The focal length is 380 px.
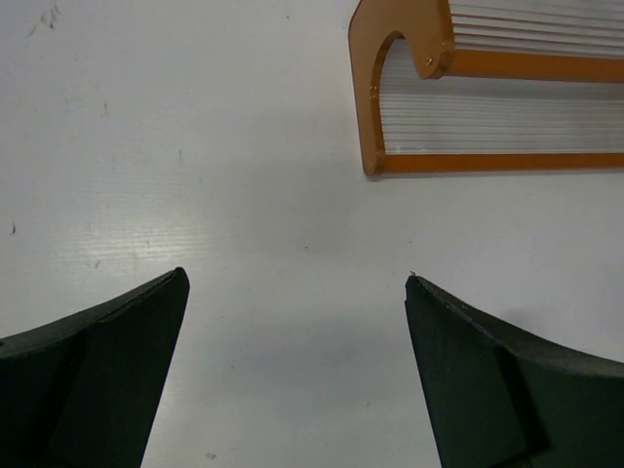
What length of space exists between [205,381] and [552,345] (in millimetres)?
349

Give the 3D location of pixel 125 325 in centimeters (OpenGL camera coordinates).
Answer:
(-4.9, -2.4, -10.1)

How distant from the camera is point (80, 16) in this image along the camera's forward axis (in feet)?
1.271

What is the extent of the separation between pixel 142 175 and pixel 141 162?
0.043ft

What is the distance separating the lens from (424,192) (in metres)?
0.452

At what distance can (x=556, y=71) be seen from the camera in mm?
317

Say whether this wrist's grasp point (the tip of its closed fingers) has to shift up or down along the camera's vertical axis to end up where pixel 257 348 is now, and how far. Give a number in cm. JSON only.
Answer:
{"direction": "down", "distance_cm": 9.6}

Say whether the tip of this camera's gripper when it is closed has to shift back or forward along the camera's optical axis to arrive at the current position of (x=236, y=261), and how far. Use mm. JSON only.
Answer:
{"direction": "forward", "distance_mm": 243}

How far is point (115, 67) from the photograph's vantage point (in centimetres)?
38.9

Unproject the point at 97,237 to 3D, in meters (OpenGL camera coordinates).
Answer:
(-0.205, -0.001, -0.365)

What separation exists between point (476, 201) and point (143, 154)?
1.258 feet

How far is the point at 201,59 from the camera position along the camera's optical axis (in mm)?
411

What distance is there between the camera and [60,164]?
36.5cm

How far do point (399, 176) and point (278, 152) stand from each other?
14.4 centimetres

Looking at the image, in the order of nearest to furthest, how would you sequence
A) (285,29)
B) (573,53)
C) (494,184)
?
1. (573,53)
2. (285,29)
3. (494,184)

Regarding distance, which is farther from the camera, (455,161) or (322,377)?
(455,161)

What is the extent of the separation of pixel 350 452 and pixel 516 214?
34.4 cm

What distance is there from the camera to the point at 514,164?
0.463 m

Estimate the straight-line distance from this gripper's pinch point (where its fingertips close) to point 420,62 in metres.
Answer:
0.241

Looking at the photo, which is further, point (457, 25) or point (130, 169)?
point (130, 169)

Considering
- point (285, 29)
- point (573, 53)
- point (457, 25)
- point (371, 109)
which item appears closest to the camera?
point (457, 25)

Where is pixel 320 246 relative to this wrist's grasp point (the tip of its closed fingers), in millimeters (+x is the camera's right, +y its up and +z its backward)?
(16, 7, -265)

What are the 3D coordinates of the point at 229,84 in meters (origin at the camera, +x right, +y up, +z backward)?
(-0.088, 0.166, -0.415)

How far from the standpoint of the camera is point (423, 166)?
1.412 feet

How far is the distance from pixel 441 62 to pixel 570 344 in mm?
397

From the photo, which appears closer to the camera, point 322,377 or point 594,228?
point 322,377

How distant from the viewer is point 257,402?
379mm
